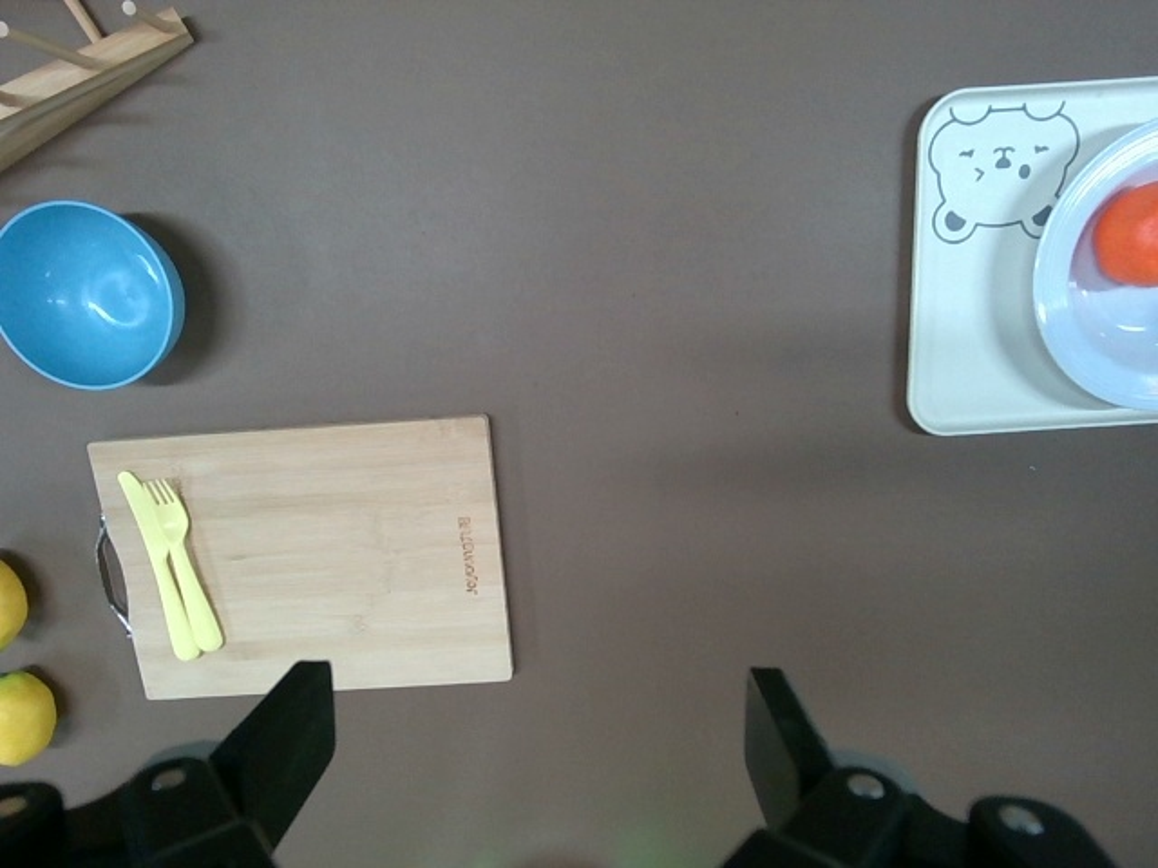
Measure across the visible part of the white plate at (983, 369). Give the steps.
Physical size ≈ 26.9 cm
Opposite edges: (1033, 85), (1033, 429)
Apparent size = 429 − 85 = 344 px
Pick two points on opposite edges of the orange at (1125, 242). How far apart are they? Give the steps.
Physical size ≈ 6.9 cm
Opposite edges: (1125, 190), (1125, 283)
Apparent size = 283 − 190 = 93 px
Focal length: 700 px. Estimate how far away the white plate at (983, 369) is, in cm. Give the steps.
Distance from the camera = focal length × physical size ÷ apparent size = 700 × 26.9 ÷ 344 = 54.7 cm
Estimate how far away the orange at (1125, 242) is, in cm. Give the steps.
Distance from the camera = focal length × physical size ÷ apparent size = 700 × 6.9 ÷ 93 = 51.9 cm
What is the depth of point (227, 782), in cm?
11.2
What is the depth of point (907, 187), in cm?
54.5
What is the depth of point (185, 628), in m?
0.602
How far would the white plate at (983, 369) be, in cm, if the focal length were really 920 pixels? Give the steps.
Distance from the camera = focal length × physical size ÷ apparent size = 920 × 26.9 ÷ 344 = 71.9 cm
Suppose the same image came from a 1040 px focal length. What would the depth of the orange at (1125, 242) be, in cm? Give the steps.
Distance from the camera = focal length × physical size ÷ apparent size = 1040 × 6.9 ÷ 93 = 77.2 cm
